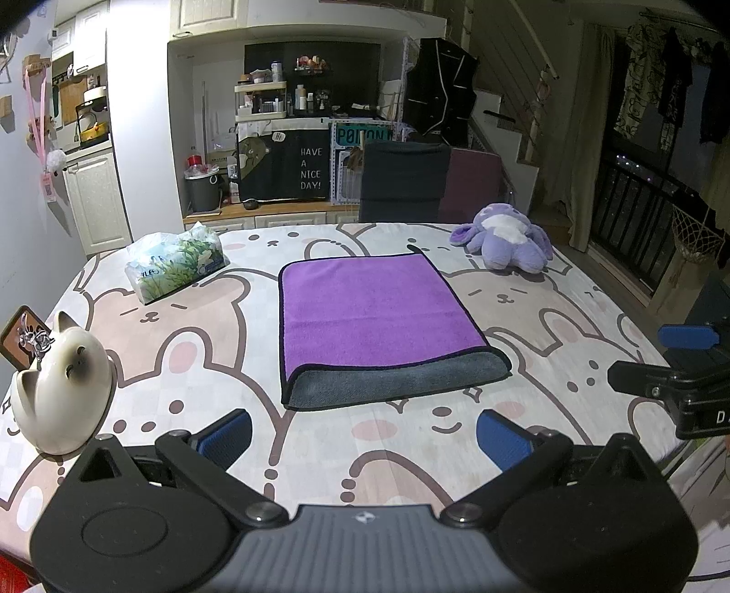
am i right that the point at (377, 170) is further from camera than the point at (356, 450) yep
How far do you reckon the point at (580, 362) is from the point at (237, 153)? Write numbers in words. eighty-eight inches
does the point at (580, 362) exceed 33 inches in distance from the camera nope
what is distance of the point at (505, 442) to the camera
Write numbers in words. five inches
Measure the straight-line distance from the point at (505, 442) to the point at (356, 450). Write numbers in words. ten inches
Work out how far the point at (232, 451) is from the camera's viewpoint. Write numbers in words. five inches
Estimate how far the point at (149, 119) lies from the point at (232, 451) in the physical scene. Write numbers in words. ninety-one inches
